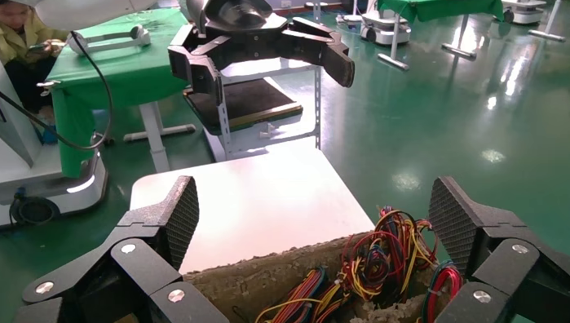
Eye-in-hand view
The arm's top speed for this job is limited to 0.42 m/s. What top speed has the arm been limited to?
0.42 m/s
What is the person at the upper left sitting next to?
A green-covered table
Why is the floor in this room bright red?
The floor is actually green, not red.
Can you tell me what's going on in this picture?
A robot's black gripper jaws are open over a pale tabletop and a bundle of colourful wires, in a room with a shiny green floor and other robotic equipment.
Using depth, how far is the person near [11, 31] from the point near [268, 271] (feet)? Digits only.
6.9
